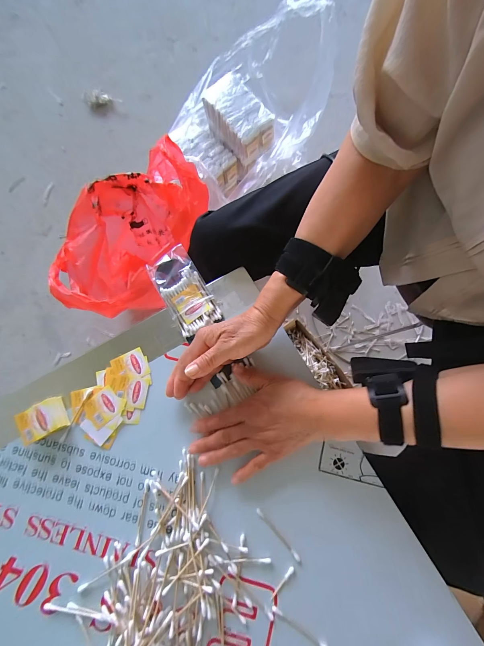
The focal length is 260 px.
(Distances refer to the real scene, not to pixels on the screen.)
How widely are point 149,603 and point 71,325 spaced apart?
29.70 inches

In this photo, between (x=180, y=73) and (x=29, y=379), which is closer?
(x=29, y=379)

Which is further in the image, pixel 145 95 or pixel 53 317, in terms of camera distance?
pixel 145 95

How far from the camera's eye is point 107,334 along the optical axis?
0.838 meters

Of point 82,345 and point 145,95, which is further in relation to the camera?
point 145,95

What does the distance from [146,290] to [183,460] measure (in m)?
0.382

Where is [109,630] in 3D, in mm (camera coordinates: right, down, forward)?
(-150, 345, 298)

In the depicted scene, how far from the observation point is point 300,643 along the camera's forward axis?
299 millimetres

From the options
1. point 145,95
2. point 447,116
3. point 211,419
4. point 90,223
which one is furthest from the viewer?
point 145,95

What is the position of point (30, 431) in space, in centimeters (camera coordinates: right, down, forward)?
(-26.1, 13.4, 32.7)

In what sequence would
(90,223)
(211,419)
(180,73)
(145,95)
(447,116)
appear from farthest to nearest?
(180,73), (145,95), (90,223), (211,419), (447,116)

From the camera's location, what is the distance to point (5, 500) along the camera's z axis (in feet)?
1.084

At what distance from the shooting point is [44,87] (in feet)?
3.262

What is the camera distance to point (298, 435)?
0.309m

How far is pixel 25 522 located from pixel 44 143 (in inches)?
45.84

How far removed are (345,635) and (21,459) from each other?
0.442 m

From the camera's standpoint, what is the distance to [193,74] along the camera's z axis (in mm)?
1134

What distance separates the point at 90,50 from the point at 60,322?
0.999 m

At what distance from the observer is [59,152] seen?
37.80 inches

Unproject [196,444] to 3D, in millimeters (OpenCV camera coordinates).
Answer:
(-56, 151, 329)

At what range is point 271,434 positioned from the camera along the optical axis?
0.315 m

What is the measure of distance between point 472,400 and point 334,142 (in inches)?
46.57

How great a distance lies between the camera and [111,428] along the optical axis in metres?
0.344
